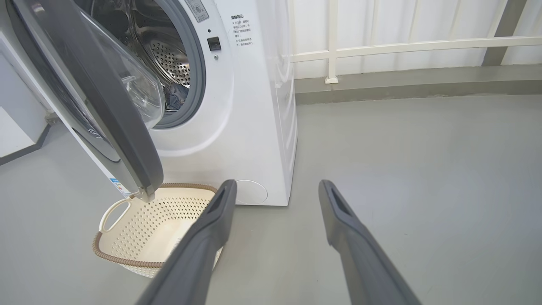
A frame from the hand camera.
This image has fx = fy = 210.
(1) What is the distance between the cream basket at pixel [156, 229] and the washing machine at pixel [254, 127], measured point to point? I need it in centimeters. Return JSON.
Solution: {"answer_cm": 43.0}
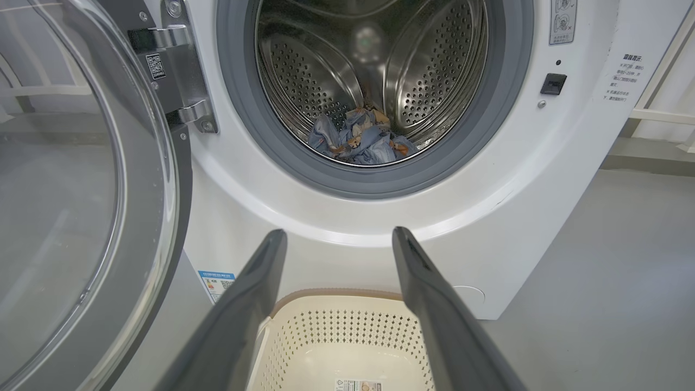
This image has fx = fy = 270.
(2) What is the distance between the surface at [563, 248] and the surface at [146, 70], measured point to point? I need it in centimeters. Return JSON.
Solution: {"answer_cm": 88.8}
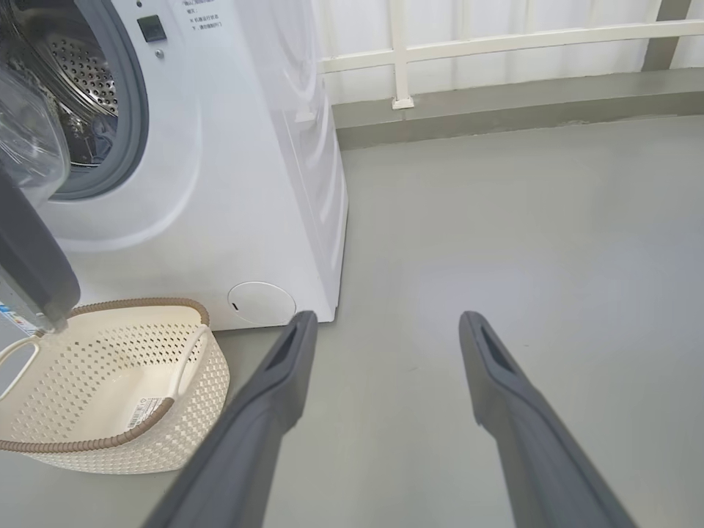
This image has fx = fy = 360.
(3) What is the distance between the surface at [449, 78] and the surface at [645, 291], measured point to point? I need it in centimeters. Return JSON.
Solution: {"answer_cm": 82.8}
